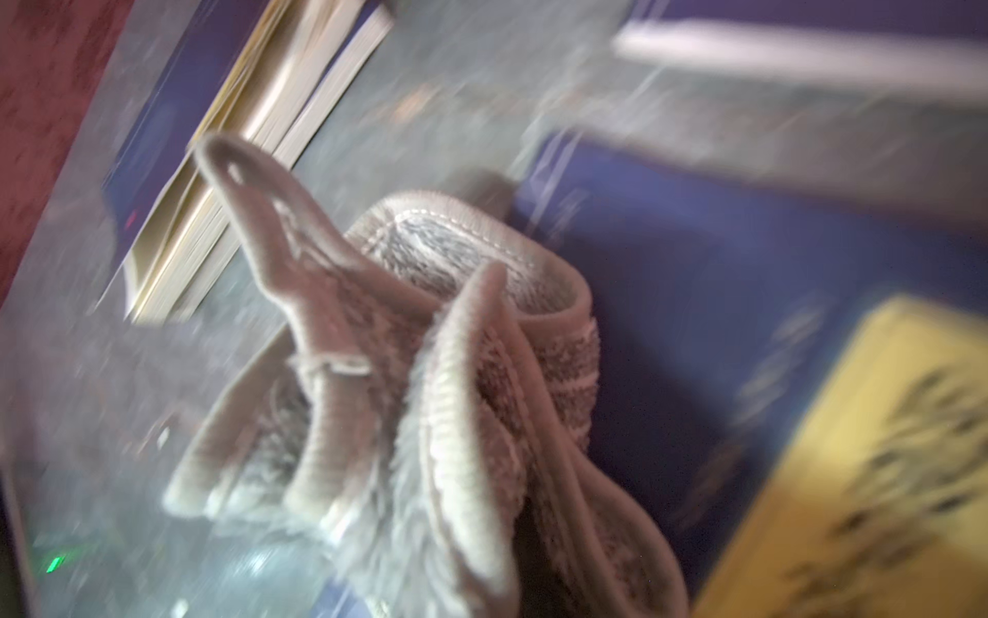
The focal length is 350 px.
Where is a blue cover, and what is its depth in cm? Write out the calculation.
Pixel: (718, 267)
Endpoints: (565, 133), (815, 394)
Apparent size = √((815 - 565)² + (394 - 133)²) = 361 px
Physical size ≈ 9.5 cm
Depth = focal length · physical size / apparent size = 350 · 9.5 / 361 = 9.2 cm
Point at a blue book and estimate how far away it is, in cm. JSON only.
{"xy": [790, 415], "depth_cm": 7.9}
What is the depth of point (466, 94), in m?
0.140
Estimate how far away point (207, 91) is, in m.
0.185
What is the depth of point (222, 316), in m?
0.191
